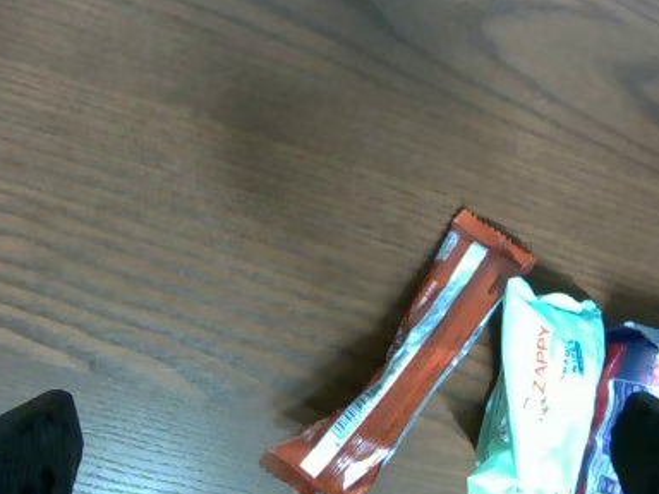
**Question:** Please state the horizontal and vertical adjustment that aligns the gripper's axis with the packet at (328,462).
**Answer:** Left 0.007 m / down 0.137 m

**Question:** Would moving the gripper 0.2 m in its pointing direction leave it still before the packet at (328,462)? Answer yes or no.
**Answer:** No

